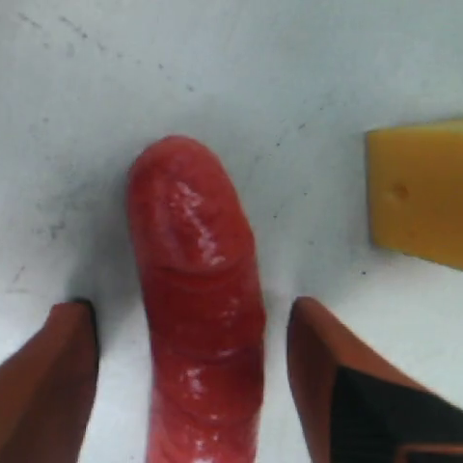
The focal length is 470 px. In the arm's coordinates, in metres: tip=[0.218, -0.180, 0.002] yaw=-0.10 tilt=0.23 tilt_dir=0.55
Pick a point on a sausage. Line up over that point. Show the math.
Sausage: pixel (198, 319)
Where the gripper would land: (193, 336)
Gap right in the picture ≈ -0.002 m
Gap up in the picture ≈ 0.012 m
Picture right, in the arm's axes = (cos(yaw), sin(yaw)) = (cos(-0.10), sin(-0.10)) = (0.995, -0.100)
Picture up, in the arm's axes = (-sin(yaw), cos(yaw)) = (0.100, 0.995)
Move = gap right * picture right + gap up * picture up = -0.002 * (0.995, -0.100) + 0.012 * (0.100, 0.995) = (-0.001, 0.012) m
Target = tip + move = (0.218, -0.180) + (-0.001, 0.012) = (0.217, -0.168) m
Length of the move = sqrt((-0.001)^2 + 0.012^2) = 0.012 m
Lined up already (within 0.02 m)? 0.012 < 0.02, so yes
